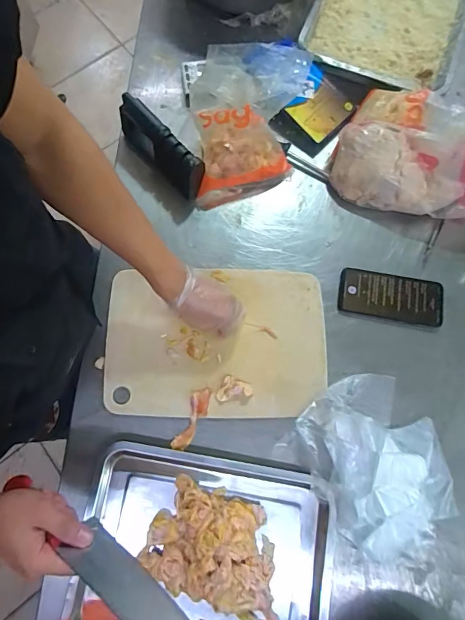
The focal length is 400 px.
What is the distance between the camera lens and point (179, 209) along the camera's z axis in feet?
2.286

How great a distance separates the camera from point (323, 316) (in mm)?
666

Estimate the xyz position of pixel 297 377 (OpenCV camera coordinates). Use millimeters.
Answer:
(102, 107, 641)

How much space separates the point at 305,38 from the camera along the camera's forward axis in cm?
74.5

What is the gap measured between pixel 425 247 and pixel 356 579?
1.740ft

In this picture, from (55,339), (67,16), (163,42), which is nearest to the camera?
(55,339)

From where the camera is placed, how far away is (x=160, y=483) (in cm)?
60.0

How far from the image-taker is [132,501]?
1.930 ft

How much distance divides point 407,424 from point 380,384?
69 millimetres

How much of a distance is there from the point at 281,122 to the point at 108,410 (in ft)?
1.952

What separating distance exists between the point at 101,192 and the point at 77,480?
1.383 feet

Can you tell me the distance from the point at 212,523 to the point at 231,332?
0.263m

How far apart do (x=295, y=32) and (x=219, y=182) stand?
38.5 cm

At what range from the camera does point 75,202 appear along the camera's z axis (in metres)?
0.413

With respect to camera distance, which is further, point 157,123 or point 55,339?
point 157,123

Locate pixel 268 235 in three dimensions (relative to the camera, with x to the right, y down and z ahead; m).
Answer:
(0.062, -0.134, 0.699)

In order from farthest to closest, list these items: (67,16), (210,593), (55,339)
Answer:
(67,16) > (210,593) > (55,339)

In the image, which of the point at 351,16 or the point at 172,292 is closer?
the point at 172,292

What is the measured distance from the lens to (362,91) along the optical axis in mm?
739

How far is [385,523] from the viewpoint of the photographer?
22.73 inches

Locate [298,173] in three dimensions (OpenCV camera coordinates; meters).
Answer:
(0.119, -0.253, 0.722)

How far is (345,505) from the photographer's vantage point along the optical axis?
0.574 meters

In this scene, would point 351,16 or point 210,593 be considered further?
point 351,16
